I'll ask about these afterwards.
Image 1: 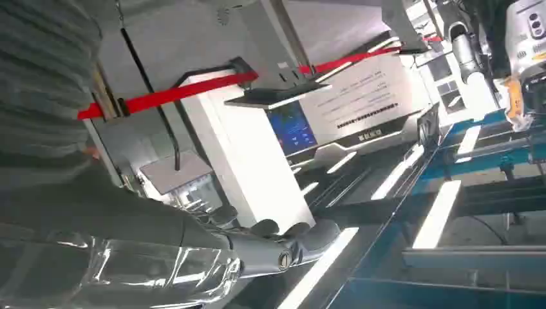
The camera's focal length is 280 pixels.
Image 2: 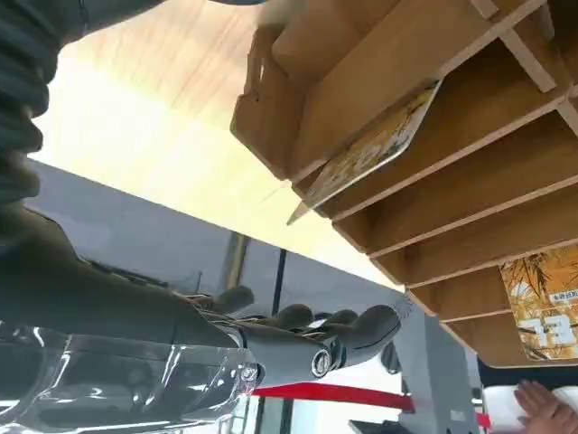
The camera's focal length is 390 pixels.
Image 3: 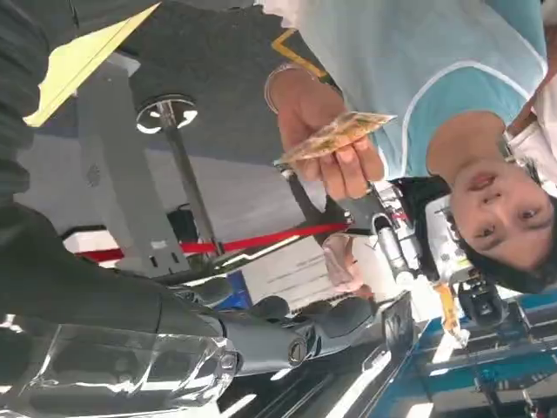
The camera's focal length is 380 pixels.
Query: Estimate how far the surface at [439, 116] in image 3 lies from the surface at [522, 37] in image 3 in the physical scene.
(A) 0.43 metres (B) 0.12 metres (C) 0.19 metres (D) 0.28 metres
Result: (C) 0.19 metres
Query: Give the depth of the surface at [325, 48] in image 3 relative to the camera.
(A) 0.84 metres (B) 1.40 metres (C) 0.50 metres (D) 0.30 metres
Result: (A) 0.84 metres
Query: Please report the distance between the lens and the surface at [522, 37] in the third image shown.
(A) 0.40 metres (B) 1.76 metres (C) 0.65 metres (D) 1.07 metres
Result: (C) 0.65 metres
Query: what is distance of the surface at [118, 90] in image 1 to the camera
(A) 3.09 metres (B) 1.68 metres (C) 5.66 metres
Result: (A) 3.09 metres
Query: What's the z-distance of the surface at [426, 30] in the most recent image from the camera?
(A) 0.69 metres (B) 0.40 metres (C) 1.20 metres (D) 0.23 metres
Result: (A) 0.69 metres
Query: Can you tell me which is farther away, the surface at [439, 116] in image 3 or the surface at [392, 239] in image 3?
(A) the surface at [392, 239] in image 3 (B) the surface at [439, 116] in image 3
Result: (A) the surface at [392, 239] in image 3
